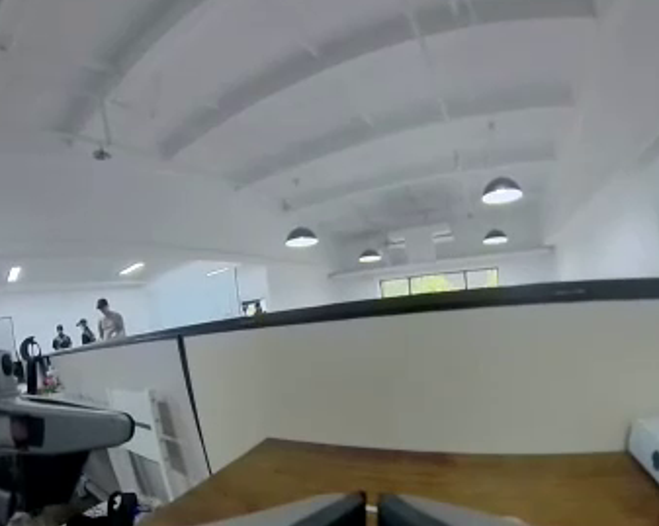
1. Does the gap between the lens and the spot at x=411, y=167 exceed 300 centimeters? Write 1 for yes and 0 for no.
1
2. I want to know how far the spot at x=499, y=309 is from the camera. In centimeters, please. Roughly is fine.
41 centimeters
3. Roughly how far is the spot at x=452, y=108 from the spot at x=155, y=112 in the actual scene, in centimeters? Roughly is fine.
376 centimeters
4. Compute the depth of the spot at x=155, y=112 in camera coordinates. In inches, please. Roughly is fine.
139 inches
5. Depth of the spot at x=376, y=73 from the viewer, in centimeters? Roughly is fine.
339 centimeters
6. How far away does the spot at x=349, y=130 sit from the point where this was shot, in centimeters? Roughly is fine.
431 centimeters
